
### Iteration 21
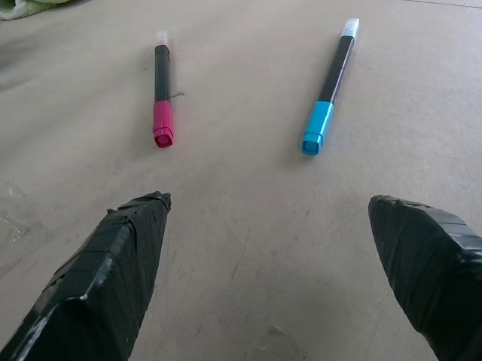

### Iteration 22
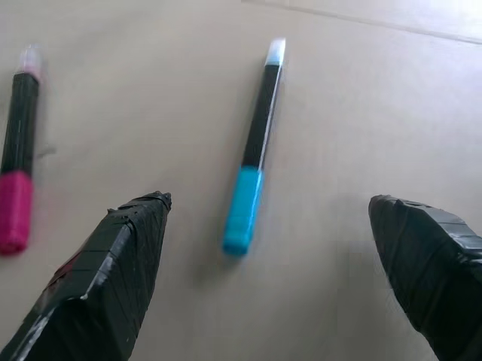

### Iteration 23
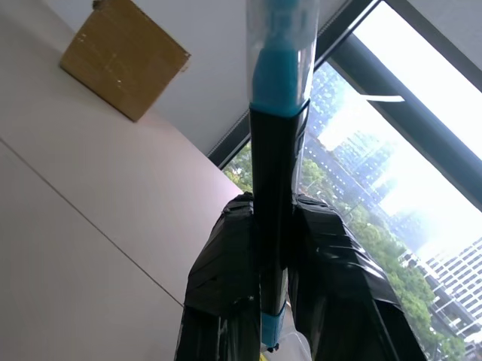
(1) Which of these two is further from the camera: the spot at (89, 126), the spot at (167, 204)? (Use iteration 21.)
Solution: I think the spot at (89, 126).
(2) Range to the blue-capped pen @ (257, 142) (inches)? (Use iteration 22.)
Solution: Maybe 4.8 inches.
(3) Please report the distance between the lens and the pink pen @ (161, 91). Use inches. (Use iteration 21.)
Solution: Depth: 7.4 inches.
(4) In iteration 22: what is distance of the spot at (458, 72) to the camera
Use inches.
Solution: The depth is 6.2 inches.
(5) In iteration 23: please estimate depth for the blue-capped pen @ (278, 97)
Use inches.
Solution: Maybe 2.3 inches.
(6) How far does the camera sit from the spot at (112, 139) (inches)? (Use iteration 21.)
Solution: 7.0 inches, roughly.
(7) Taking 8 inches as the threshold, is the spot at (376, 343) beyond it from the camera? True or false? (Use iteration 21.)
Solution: False.
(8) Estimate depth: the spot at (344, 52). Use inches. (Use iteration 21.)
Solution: Close to 7.4 inches.
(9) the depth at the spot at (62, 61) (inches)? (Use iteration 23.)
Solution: The spot at (62, 61) sits about 18.5 inches away.
